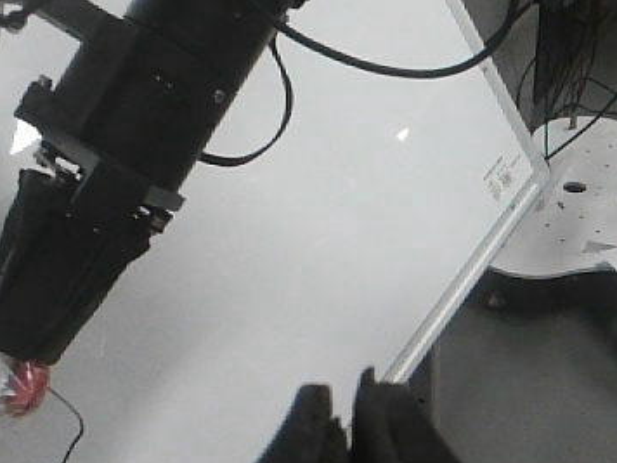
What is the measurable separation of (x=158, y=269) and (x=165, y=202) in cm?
13.1

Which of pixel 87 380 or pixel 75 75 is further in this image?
pixel 87 380

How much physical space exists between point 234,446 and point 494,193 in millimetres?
352

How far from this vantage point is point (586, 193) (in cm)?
220.5

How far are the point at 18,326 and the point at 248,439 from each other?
179 millimetres

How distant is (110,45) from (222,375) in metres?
0.216

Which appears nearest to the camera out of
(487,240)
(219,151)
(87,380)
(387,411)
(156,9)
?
(387,411)

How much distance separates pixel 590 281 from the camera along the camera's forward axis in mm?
2038

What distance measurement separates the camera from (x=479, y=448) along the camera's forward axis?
1.589 m

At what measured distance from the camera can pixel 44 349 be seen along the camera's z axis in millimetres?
359

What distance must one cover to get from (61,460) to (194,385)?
8.5 cm

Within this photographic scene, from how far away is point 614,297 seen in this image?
77.87 inches

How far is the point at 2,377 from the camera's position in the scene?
0.363 m

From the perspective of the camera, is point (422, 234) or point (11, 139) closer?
point (11, 139)

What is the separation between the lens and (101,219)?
0.333 metres

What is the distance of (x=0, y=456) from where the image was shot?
0.396 m

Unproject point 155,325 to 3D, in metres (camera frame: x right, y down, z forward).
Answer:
(-0.083, 0.051, 0.466)

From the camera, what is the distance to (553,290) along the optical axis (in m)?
2.026

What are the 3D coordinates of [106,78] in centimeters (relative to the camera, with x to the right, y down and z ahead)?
(-7.8, -5.9, 33.6)

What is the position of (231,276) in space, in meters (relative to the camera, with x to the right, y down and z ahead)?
(-0.046, 0.027, 0.509)

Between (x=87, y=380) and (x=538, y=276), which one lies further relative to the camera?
(x=538, y=276)

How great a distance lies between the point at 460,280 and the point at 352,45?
0.202 metres

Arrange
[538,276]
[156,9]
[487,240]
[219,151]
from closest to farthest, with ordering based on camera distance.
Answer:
[156,9]
[219,151]
[487,240]
[538,276]
